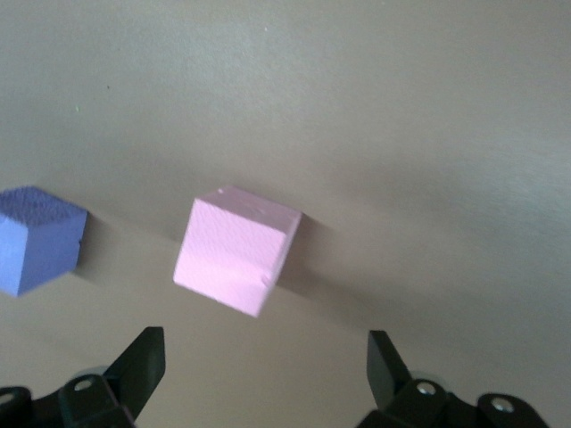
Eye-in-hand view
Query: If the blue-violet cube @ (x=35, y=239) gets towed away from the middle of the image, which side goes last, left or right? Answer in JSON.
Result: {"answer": "right"}
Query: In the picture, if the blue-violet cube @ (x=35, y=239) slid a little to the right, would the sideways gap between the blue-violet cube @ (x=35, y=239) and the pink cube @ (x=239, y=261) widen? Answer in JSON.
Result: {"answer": "no"}
